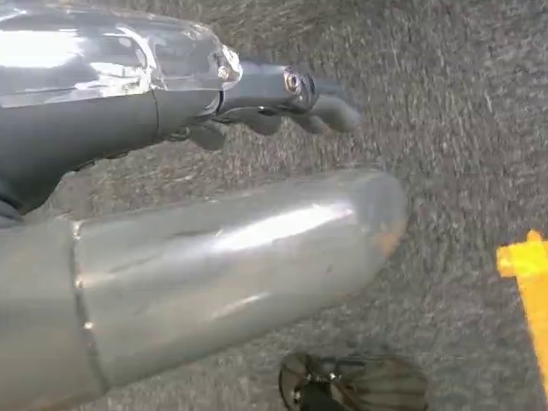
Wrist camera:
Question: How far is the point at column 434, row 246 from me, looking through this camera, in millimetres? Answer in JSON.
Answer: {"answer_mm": 562}

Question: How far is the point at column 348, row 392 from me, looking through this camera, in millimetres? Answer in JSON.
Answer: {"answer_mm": 539}

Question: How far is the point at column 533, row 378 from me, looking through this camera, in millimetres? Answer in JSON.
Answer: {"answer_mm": 487}

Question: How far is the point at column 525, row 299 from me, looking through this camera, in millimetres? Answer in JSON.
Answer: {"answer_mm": 506}

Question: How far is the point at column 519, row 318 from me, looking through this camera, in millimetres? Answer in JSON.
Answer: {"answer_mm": 505}

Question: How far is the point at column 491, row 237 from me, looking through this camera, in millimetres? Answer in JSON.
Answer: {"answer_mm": 535}

